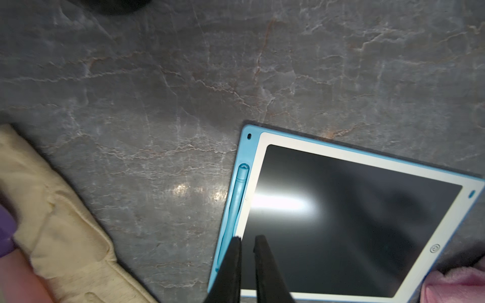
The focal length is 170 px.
[INFO] fingertips to the cloth seen at (59, 237) along approach axis (cm): 3.7
[INFO] sideways offset of the cloth seen at (59, 237) from fingertips (cm): left by 15.9
[INFO] end effector to the blue tablet seen at (357, 216) axial (cm): 7.3
[INFO] L/R offset to the blue tablet seen at (357, 216) (cm): right by 12.6
